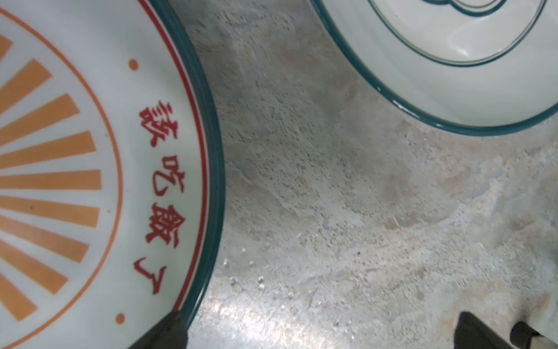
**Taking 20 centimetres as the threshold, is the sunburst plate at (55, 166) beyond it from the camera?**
No.

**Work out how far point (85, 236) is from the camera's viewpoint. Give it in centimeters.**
12.1

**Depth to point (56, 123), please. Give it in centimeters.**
11.4

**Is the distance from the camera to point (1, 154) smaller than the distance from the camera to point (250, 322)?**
Yes.

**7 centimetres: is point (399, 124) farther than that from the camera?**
Yes.

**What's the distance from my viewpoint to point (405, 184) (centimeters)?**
14.3

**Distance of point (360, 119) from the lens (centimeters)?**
13.5

